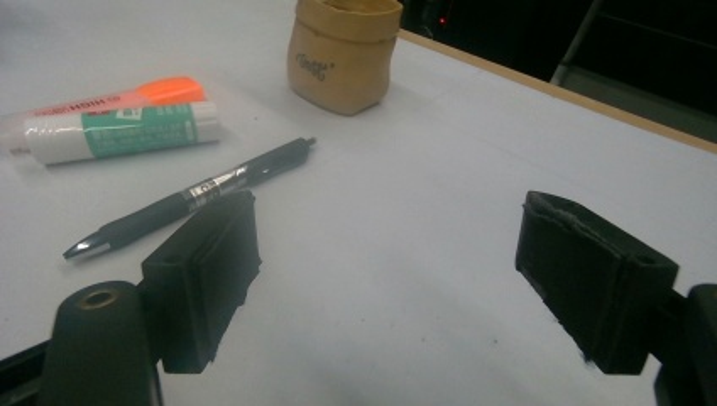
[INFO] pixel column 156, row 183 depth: 21 cm
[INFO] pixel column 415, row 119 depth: 30 cm
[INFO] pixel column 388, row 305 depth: 17 cm
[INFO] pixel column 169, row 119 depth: 22 cm
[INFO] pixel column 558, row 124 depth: 33 cm
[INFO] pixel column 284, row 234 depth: 19 cm
